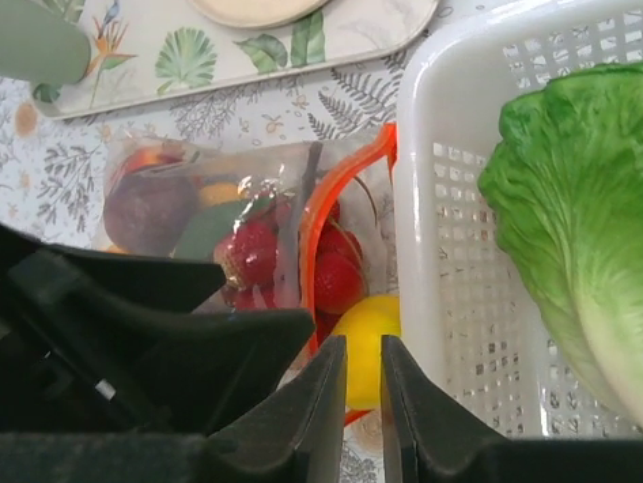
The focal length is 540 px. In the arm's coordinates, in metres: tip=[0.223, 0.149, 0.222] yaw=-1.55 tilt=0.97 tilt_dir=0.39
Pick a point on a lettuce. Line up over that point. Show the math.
Lettuce: at (616, 180)
Where the gripper would land: (523, 314)
Error right in the picture: about 0.058 m
Error up in the picture: about 0.059 m
Picture right, in the arm's axes = (cos(yaw), sin(yaw)) = (cos(-1.55), sin(-1.55)) = (0.021, -1.000)
Picture up, in the arm's axes = (-sin(yaw), cos(yaw)) = (1.000, 0.021)
Move = error right * picture right + error up * picture up = 0.058 * (0.021, -1.000) + 0.059 * (1.000, 0.021) = (0.060, -0.057) m
Target = tip + move = (0.223, 0.149) + (0.060, -0.057) = (0.283, 0.092) m
Distance to move = sqrt(0.060^2 + (-0.057)^2) = 0.083 m
Already lined up (within 0.02 m)? 0.083 >= 0.02, so no
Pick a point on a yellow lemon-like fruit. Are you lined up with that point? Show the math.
Yellow lemon-like fruit: at (374, 319)
Where the gripper would land: (523, 314)
Error right in the picture: about -0.063 m
Error up in the picture: about -0.001 m
Picture right, in the arm's axes = (cos(yaw), sin(yaw)) = (cos(-1.55), sin(-1.55)) = (0.021, -1.000)
Picture up, in the arm's axes = (-sin(yaw), cos(yaw)) = (1.000, 0.021)
Move = error right * picture right + error up * picture up = -0.063 * (0.021, -1.000) + (-0.001) * (1.000, 0.021) = (-0.002, 0.063) m
Target = tip + move = (0.223, 0.149) + (-0.002, 0.063) = (0.221, 0.212) m
Distance to move = sqrt((-0.002)^2 + 0.063^2) = 0.063 m
Lined up (within 0.02 m)? 0.063 >= 0.02, so no
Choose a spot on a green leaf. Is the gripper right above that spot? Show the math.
Green leaf: at (307, 36)
Where the gripper would land: (523, 314)
Error right in the picture: about -0.158 m
Error up in the picture: about 0.205 m
Picture right, in the arm's axes = (cos(yaw), sin(yaw)) = (cos(-1.55), sin(-1.55)) = (0.021, -1.000)
Picture up, in the arm's axes = (-sin(yaw), cos(yaw)) = (1.000, 0.021)
Move = error right * picture right + error up * picture up = -0.158 * (0.021, -1.000) + 0.205 * (1.000, 0.021) = (0.202, 0.162) m
Target = tip + move = (0.223, 0.149) + (0.202, 0.162) = (0.425, 0.311) m
Distance to move = sqrt(0.202^2 + 0.162^2) = 0.259 m
Lined up (within 0.02 m)? 0.259 >= 0.02, so no
